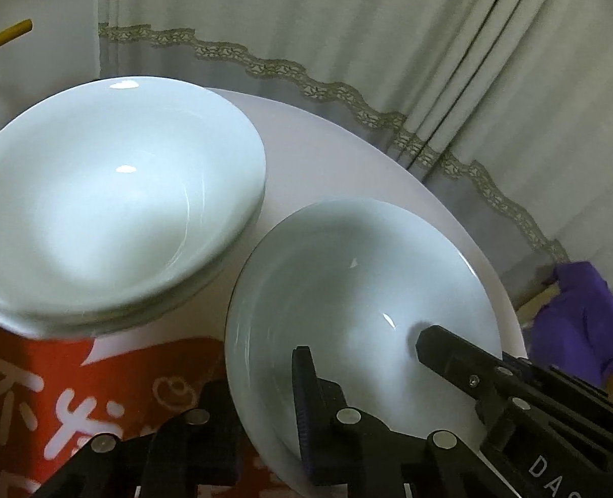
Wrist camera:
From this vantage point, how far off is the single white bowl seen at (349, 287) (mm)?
170mm
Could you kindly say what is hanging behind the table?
A pale curtain with patterned trim.
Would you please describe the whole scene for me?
White, rounded dishes sit close to the camera on a pale table, with a red surface bearing white markings beneath them. Black gripper parts reach in from the bottom and right, near the tilted dish. A light curtain and something purple can be seen in the background.
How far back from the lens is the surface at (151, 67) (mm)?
1043mm
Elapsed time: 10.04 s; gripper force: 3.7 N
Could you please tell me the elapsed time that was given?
10.04 s
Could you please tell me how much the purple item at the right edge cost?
Sorry, the photo can't show that.
